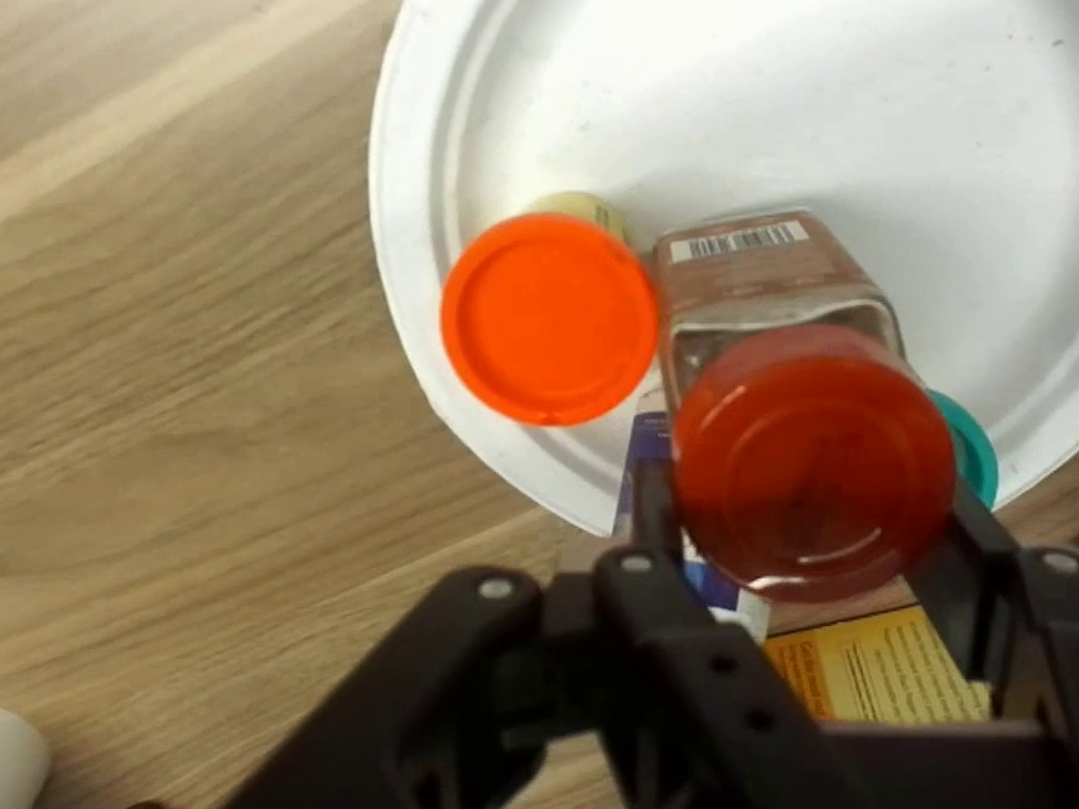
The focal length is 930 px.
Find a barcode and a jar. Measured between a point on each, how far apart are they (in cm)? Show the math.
Barcode: at (788, 232), depth ~ 21.6 cm
Jar: at (815, 476), depth ~ 14.6 cm
Offset in the image plane ~ 5.1 cm
Depth offset = 21.6 - 14.6 = 7.0 cm
Straight-line distance = sqrt(offset in the image plane**2 + depth offset**2) = sqrt(5.1**2 + 7.0**2) = 8.7 cm
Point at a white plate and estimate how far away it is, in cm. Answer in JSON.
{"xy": [955, 87], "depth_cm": 24.1}
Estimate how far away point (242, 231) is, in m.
0.26
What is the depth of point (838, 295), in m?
0.17
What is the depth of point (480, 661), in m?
0.10
